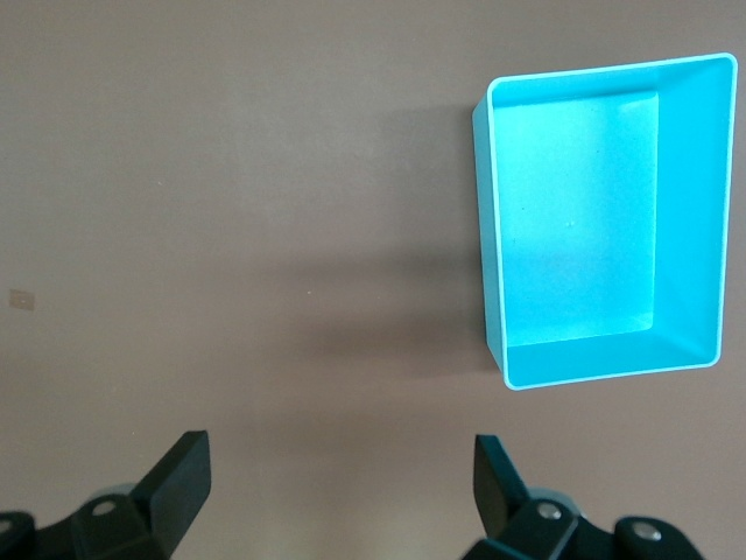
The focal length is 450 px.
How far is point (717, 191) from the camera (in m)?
0.472
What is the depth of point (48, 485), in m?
0.600
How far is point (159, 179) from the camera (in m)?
0.531
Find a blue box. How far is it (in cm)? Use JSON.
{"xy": [604, 162], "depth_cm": 54.6}
